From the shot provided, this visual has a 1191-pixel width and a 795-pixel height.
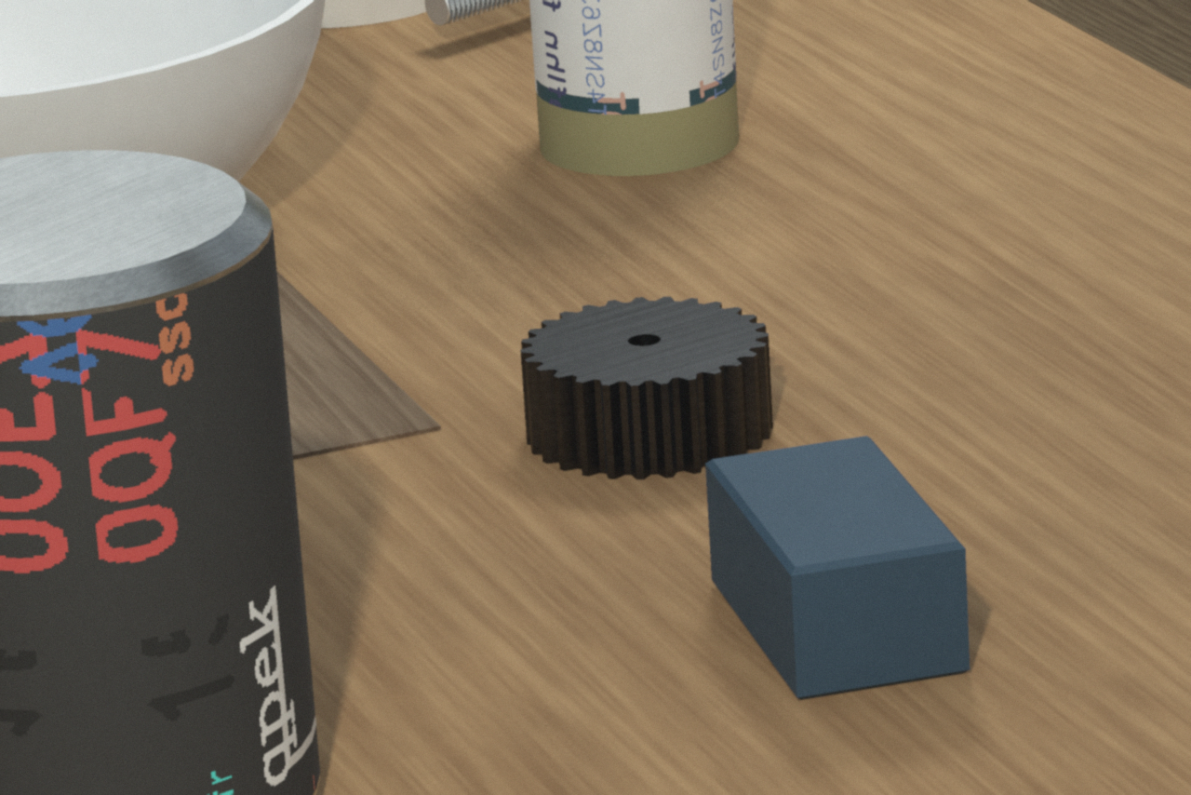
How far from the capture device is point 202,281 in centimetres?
82.4

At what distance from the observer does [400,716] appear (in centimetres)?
91.6

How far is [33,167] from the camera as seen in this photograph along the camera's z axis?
870 millimetres

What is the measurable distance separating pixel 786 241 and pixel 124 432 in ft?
1.11

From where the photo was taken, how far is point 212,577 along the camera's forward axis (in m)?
0.84

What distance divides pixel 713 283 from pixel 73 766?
308 mm

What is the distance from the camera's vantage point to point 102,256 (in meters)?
0.82

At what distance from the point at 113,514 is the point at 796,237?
341 mm

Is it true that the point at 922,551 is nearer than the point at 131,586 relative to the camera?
No

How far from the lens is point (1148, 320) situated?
1079 mm

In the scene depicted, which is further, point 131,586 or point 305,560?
point 305,560

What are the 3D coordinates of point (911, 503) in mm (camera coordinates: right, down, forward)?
(57, 19, 927)

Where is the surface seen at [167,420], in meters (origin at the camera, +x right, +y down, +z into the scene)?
(-0.069, 0.004, 0.826)

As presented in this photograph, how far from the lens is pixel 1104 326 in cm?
107.8

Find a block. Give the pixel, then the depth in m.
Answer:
(837, 567), 0.904 m

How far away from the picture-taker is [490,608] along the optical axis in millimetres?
959

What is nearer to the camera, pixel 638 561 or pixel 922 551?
pixel 922 551

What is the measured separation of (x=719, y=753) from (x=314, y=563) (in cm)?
12.1
